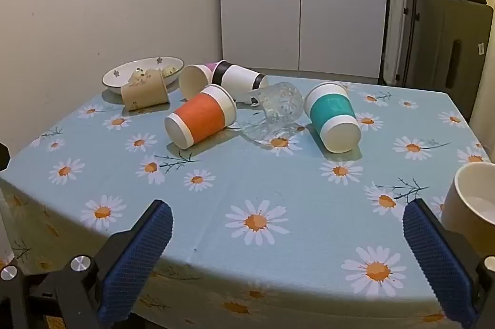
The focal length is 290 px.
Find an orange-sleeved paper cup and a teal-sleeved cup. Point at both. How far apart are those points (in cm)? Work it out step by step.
Orange-sleeved paper cup: pixel (211, 111), depth ≈ 41.1 cm
Teal-sleeved cup: pixel (327, 102), depth ≈ 41.3 cm
Offset in the image plane ≈ 16.6 cm
Depth offset = 41.3 − 41.1 = 0.2 cm
Total distance = √(offset in the image plane² + depth offset²) = √(16.6² + 0.2²) = 16.6 cm
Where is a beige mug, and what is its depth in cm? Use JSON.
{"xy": [491, 206], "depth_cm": 26.6}
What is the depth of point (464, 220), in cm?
21.4
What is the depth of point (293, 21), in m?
1.690
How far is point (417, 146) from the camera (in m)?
0.422
